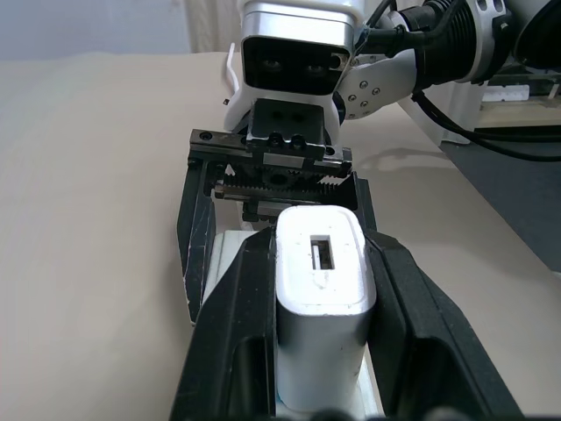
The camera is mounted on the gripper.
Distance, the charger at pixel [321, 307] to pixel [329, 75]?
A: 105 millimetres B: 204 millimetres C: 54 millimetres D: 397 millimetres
A: 105 millimetres
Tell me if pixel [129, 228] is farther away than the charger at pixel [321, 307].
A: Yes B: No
A: Yes
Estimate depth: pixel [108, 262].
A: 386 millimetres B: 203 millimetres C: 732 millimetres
B: 203 millimetres
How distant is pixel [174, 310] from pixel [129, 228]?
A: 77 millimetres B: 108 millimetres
A: 77 millimetres
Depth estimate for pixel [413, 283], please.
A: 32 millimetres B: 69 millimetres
B: 69 millimetres
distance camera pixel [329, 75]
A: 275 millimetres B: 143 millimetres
B: 143 millimetres
